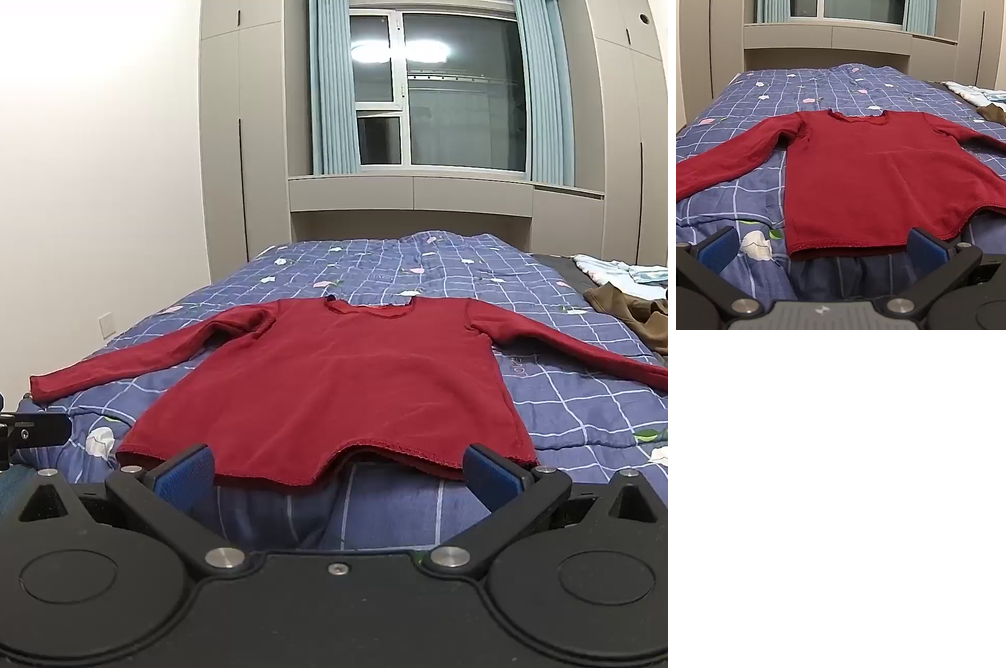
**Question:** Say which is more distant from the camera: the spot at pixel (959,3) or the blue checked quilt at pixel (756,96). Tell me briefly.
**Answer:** That's the spot at pixel (959,3).

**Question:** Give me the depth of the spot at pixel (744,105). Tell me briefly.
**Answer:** Looks like 0.78 m.

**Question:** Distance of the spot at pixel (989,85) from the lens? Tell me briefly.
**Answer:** I'd estimate 2.27 m.

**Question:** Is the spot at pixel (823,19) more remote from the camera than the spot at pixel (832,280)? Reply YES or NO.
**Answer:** YES.

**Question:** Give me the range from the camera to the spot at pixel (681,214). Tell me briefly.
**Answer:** The camera is 0.30 m from the spot at pixel (681,214).

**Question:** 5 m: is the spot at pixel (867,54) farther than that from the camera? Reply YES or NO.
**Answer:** NO.

